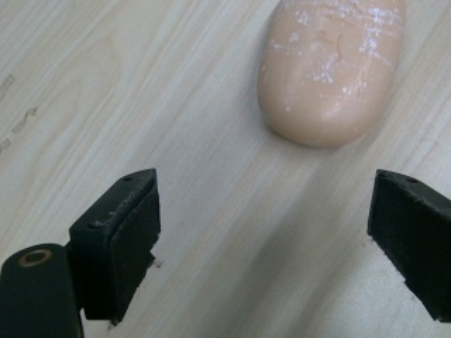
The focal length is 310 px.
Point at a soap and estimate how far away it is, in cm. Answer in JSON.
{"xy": [331, 66], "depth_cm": 12.3}
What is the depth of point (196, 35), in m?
0.164
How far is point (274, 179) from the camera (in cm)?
14.5
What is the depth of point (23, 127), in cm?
16.8
